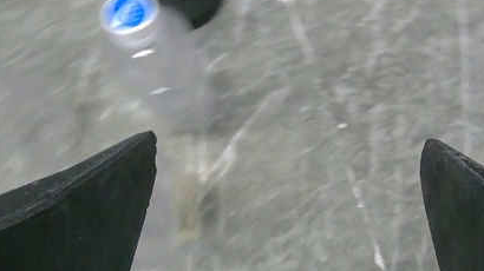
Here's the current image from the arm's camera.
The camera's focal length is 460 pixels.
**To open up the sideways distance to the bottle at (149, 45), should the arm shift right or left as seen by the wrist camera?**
Right.

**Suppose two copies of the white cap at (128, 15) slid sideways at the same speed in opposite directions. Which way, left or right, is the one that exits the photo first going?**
Left.

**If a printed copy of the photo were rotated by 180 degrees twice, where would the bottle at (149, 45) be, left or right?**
Left.

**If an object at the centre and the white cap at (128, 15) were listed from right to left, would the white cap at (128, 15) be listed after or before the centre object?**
After.

